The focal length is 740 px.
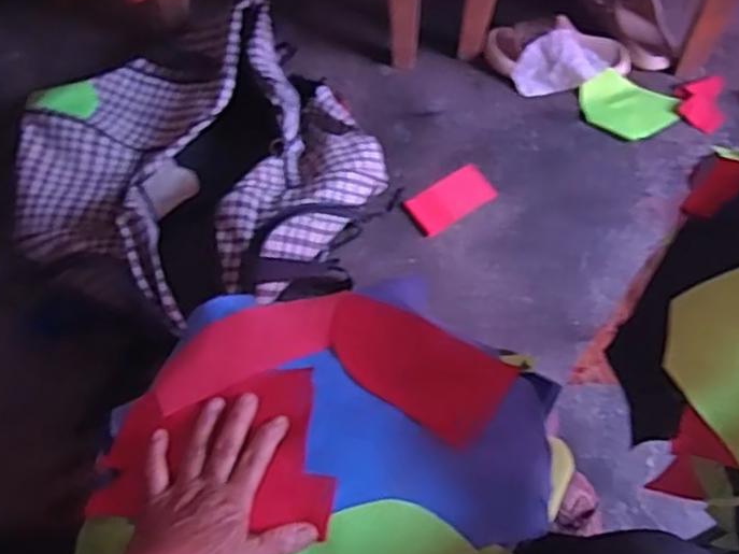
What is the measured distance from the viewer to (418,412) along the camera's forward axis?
58.1cm

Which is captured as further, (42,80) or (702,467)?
(42,80)

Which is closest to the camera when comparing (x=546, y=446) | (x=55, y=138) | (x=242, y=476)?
(x=242, y=476)

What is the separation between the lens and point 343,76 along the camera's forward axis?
1.113 m

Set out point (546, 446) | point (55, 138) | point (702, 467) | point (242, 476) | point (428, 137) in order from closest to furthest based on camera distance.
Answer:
point (702, 467)
point (242, 476)
point (546, 446)
point (55, 138)
point (428, 137)

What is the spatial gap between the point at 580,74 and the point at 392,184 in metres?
0.339

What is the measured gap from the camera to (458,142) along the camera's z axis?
1073mm

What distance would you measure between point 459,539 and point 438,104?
2.366 feet

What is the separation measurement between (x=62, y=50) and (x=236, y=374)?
2.423 feet

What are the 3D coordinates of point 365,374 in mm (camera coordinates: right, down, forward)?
(-3, 78, 591)

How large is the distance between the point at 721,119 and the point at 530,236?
0.382 m

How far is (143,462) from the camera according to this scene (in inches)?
21.89

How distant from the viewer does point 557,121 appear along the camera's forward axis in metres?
1.096

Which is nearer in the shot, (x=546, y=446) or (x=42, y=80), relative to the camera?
(x=546, y=446)

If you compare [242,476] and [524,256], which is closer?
[242,476]

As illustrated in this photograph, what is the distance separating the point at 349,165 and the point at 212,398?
45.2 centimetres

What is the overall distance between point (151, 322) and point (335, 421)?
344 mm

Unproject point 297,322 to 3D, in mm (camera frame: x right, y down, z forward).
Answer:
(-59, 37, 616)

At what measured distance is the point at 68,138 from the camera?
951mm

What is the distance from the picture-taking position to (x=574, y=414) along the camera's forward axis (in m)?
0.899

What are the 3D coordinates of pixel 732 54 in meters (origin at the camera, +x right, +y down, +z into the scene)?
(0.568, -0.349, 1.138)

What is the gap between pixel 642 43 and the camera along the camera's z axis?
1.140 metres

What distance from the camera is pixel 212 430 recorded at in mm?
564
